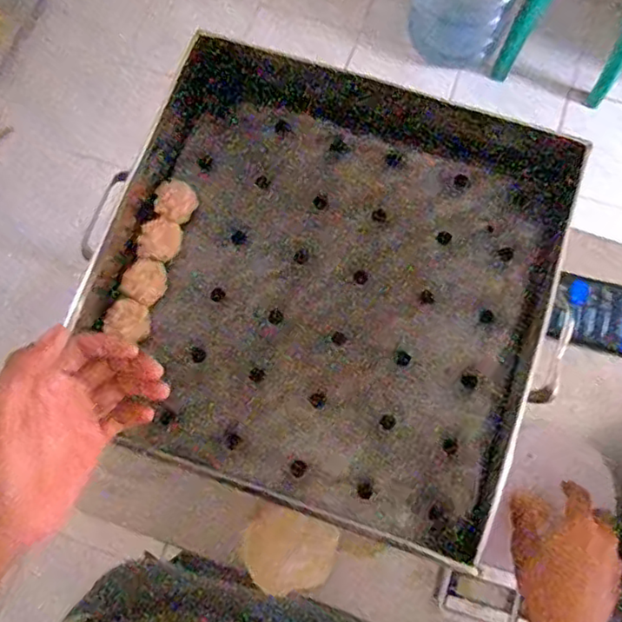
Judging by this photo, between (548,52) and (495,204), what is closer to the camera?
(495,204)

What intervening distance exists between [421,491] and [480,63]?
4.880ft

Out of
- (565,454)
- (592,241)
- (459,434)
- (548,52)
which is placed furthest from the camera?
(548,52)

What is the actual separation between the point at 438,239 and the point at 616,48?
130.5 centimetres

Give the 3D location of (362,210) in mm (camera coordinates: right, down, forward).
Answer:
(54, -106, 655)

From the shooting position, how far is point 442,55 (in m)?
1.770

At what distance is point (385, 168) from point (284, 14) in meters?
1.569

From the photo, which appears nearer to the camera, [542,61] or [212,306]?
[212,306]

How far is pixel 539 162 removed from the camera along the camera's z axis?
0.601 metres

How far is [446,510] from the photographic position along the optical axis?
0.578m

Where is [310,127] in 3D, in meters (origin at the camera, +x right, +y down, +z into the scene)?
(0.000, -0.187, 0.634)

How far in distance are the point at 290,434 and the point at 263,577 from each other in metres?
0.140

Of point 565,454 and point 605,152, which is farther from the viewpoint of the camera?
point 605,152

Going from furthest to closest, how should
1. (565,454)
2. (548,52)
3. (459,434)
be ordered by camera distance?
(548,52) > (565,454) > (459,434)

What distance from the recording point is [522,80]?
176.7cm

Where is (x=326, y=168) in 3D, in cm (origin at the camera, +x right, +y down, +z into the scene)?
(1.6, -14.8, 64.8)

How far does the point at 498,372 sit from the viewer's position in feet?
1.961

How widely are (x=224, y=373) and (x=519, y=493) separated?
32.5cm

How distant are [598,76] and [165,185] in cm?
148.1

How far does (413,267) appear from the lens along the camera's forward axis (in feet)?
2.097

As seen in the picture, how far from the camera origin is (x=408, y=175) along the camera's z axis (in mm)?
643

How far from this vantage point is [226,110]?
61.1 cm

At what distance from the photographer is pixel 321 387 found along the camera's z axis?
615 mm
